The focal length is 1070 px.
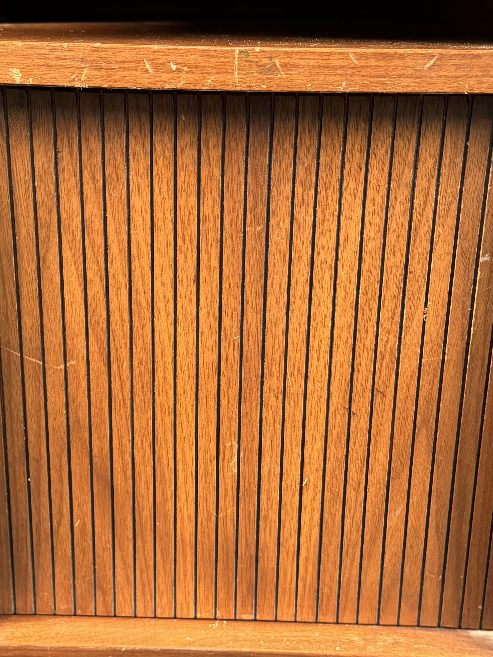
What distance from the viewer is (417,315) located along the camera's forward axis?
496mm

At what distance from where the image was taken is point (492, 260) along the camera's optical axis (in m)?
0.49

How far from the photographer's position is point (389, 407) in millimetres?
511

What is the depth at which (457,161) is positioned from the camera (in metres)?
0.47

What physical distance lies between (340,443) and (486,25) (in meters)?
0.34

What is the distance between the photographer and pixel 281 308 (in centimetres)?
50

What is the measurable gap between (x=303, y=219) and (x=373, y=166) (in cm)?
4

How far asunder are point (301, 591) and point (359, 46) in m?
0.27

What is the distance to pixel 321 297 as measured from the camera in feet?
1.62

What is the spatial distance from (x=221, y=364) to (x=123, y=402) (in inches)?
2.0

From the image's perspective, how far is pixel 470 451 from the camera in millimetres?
518

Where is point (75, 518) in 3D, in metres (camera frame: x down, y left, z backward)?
(0.10, 0.09, -0.53)

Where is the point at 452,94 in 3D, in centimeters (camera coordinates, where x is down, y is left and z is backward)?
(-10, -9, -46)

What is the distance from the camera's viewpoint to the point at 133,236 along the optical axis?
0.49 m

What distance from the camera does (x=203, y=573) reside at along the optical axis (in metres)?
0.54

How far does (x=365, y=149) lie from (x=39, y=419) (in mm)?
201

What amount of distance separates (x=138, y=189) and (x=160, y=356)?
0.08 m

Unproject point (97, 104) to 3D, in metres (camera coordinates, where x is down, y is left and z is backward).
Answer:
(-0.10, 0.07, -0.47)
